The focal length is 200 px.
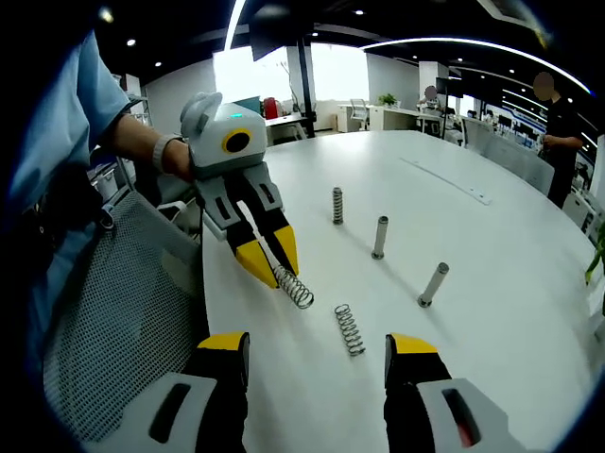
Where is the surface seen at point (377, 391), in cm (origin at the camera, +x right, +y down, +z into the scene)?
(5.7, 13.1, 13.0)

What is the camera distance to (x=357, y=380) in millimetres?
141

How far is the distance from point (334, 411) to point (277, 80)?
14.506 ft

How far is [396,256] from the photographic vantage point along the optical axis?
250 millimetres

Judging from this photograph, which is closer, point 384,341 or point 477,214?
point 384,341

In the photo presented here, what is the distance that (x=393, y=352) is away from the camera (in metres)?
0.084

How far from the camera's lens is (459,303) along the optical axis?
0.592 ft

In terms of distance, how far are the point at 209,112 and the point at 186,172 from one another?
0.261 ft

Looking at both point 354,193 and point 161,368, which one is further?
point 354,193

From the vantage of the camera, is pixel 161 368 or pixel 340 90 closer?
pixel 161 368

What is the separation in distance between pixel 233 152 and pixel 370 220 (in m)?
0.231

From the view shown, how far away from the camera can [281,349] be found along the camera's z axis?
0.562 feet

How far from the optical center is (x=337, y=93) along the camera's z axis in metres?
3.523

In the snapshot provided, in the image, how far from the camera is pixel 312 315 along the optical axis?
0.652 feet

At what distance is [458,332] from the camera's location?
15.5 centimetres

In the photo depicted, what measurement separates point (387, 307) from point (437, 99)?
161.21 inches

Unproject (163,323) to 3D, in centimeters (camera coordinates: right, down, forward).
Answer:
(-17.0, 9.6, 16.9)
